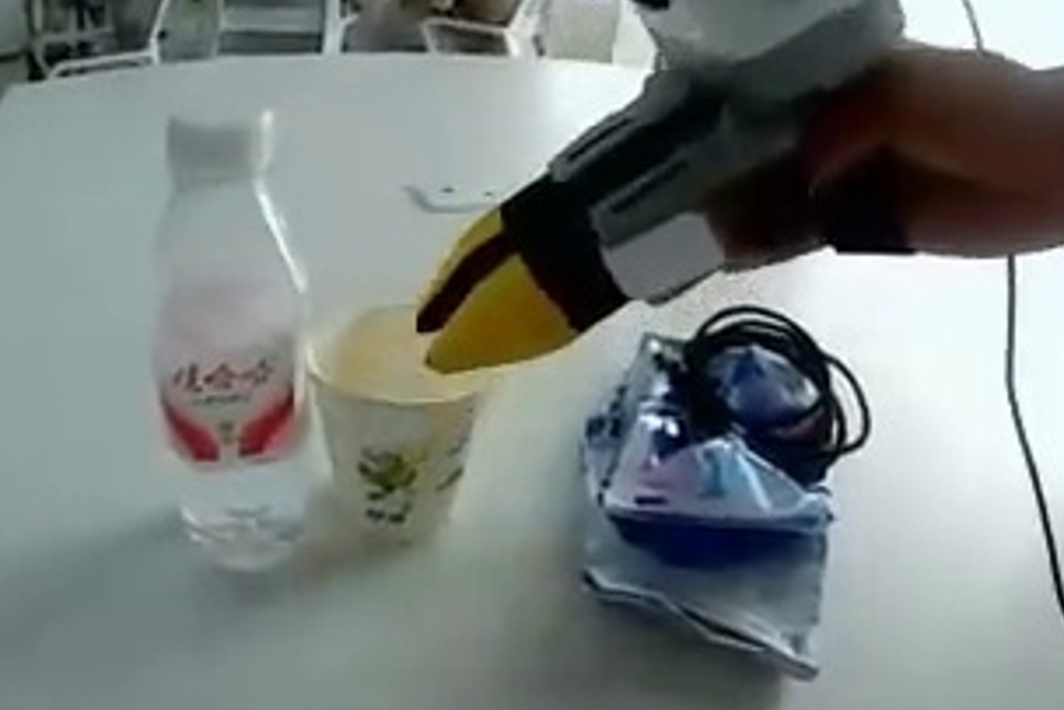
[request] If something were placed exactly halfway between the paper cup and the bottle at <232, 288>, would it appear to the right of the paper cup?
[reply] no
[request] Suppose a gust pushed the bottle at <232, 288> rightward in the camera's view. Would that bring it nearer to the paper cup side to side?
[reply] yes
